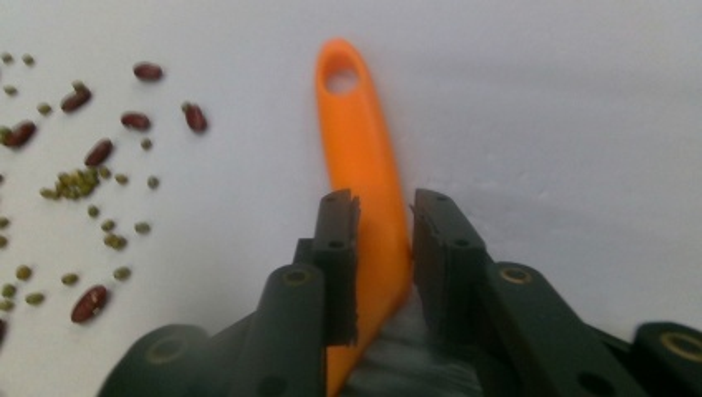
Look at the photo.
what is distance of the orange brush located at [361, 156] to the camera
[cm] 11 centimetres, roughly.
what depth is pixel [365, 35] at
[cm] Roughly 17 centimetres.
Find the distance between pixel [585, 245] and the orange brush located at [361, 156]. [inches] About 3 inches.
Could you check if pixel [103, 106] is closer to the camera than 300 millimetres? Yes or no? yes
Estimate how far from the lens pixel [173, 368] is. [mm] Depth: 52 millimetres.
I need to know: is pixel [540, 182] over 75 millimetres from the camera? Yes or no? yes
